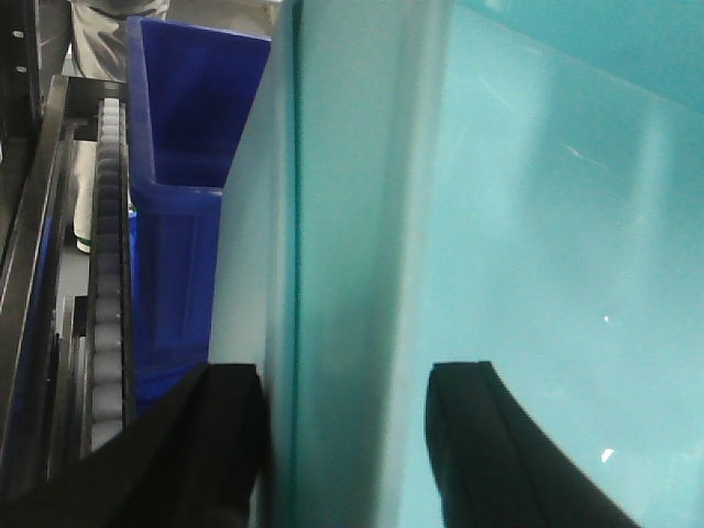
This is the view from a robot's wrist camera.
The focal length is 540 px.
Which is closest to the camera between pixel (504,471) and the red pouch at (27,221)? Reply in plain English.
This photo doesn't show any red pouch.
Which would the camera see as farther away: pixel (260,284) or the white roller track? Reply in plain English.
In terms of distance to the camera, between pixel (260,284) and the white roller track the larger belongs to the white roller track.
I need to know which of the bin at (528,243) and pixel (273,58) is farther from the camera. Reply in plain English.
Of the pair the bin at (528,243) and pixel (273,58), the one farther out is the bin at (528,243).
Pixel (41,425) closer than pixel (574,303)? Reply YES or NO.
NO
